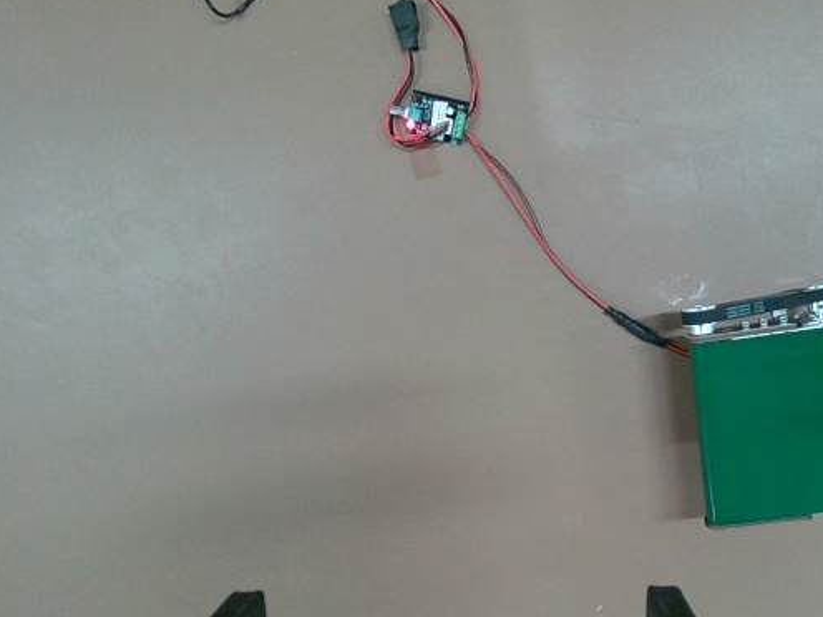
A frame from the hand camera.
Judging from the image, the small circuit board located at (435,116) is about 5 centimetres long.
